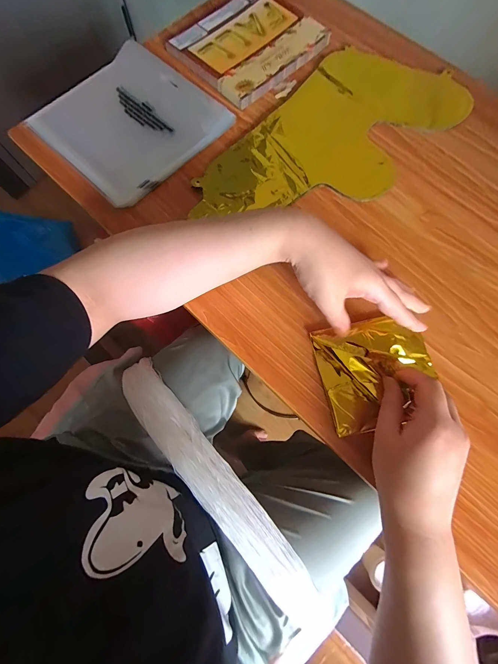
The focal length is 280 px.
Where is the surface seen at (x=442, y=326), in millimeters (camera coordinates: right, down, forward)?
(223, -7, 322)

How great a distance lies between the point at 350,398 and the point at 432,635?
18.3 cm

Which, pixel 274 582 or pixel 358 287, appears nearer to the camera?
pixel 358 287

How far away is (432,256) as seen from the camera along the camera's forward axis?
343 mm

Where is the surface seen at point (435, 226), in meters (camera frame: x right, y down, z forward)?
(0.238, -0.135, 0.357)

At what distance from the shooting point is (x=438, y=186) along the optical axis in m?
0.371

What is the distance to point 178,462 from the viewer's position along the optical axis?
16.61 inches

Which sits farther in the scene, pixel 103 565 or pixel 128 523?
pixel 128 523

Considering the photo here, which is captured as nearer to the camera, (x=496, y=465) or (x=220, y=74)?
(x=496, y=465)

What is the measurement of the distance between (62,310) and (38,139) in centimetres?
27.9

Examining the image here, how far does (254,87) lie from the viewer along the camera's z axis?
392 millimetres

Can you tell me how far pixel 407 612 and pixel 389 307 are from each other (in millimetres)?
250

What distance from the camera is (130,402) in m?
0.451

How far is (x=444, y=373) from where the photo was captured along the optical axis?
31.2 cm

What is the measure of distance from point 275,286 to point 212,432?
1.025 ft

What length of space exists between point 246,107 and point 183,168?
0.130 m

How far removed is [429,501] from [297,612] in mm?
340

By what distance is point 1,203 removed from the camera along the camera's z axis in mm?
1226

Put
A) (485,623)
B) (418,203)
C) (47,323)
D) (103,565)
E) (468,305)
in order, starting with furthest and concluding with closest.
(485,623) > (418,203) > (468,305) > (47,323) > (103,565)

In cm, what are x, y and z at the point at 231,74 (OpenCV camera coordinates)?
(-2.5, -36.9, 39.7)

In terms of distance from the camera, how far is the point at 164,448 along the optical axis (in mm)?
424

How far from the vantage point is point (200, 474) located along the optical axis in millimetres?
423

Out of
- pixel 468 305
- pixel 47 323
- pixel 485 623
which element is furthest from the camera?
pixel 485 623
